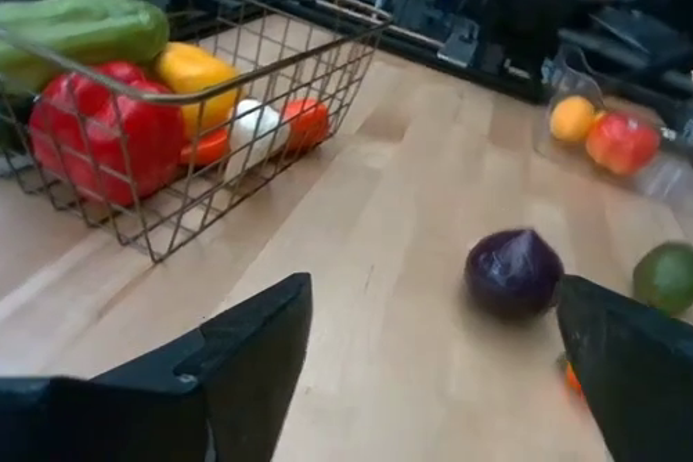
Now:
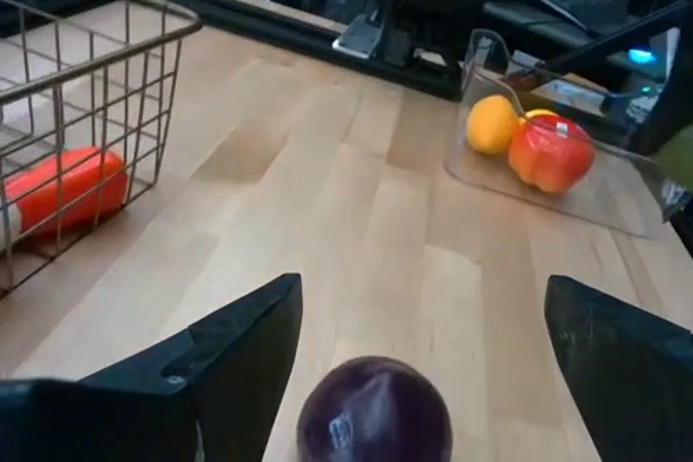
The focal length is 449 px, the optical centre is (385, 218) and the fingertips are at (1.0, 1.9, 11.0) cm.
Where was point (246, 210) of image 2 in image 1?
[396, 159]
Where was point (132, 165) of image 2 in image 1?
[330, 116]
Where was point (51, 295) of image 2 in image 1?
[287, 191]
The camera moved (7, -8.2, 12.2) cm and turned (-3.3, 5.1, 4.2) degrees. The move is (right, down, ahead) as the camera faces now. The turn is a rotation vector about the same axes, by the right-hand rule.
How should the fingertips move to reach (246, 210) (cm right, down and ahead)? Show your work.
In image 1: (396, 159)
Lens distortion: small
Without the rotation = (396, 159) rotated by (3.3, -5.1, -4.2) degrees = (351, 133)
Disparity in x = 351 - 246 = 105 px
Pixels from centre = 351 - 385 = -34 px
Depth = (focal length × move right - pixels from centre × move ahead) / disparity = (449 × 7 - (-34) × 12.2) / 105 = (3143 - (-414.8)) / 105 = 3557.8 / 105 = 33.9 cm
Right of the camera = (x - centre x) × depth / focal length = (246 - 385) × 33.9 / 449 = -10.5 cm
Down from the camera = (y - centre y) × depth / focal length = (210 - 218) × 33.9 / 449 = -0.6 cm
Offset = (right, down, depth) - fingertips = (-10.5, -0.6, 33.9) - (1.0, 1.9, 11.0) = (-11.5, -2.5, 22.9) cm
Would closing now pinch that exact spot? no
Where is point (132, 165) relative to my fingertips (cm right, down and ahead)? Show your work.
In image 1: (330, 116)
Lens distortion: small
Without the rotation = (330, 116) rotated by (3.3, -5.1, -4.2) degrees = (279, 93)
Disparity in x = 279 - 132 = 147 px
Pixels from centre = 279 - 385 = -106 px
Depth = (focal length × move right - pixels from centre × move ahead) / disparity = (449 × 7 - (-106) × 12.2) / 147 = (3143 - (-1293.2)) / 147 = 4436.2 / 147 = 30.2 cm
Right of the camera ≈ -17.3 cm
Down from the camera ≈ -3.6 cm
Offset = (right, down, depth) - fingertips = (-17.3, -3.6, 30.2) - (1.0, 1.9, 11.0) = (-18.3, -5.5, 19.2) cm
Would closing now pinch that exact spot? no
